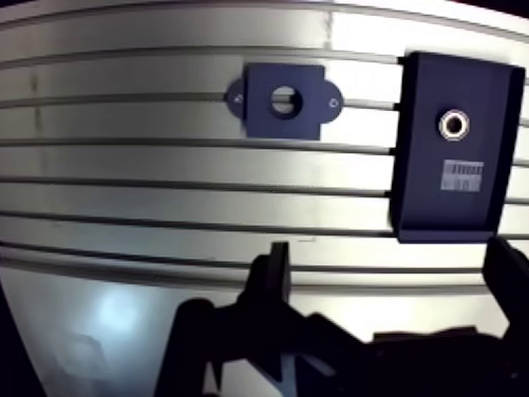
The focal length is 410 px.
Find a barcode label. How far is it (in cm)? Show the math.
Pixel: (465, 176)
Endpoints: (460, 191), (463, 160)
Size in the image = √((463 - 460)² + (191 - 160)²) = 31 px
Real size ≈ 3.6 cm
Distance from the camera = focal length · real size / size in the image = 410 · 3.6 / 31 = 47.6 cm
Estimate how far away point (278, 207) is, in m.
0.456
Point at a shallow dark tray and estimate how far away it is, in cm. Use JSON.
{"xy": [421, 201], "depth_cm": 45.4}
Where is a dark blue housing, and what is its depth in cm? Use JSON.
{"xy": [283, 99], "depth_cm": 41.3}
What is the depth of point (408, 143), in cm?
41.2
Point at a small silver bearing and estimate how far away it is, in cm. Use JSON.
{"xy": [454, 125], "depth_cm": 42.2}
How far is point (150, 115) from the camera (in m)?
0.409
